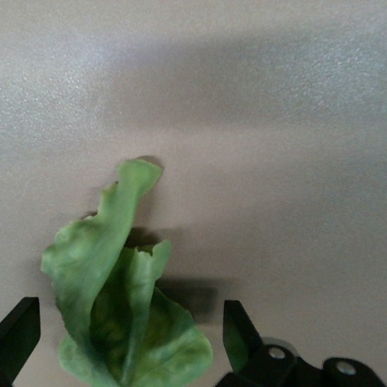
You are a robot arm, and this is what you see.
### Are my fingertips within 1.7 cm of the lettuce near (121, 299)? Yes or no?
No

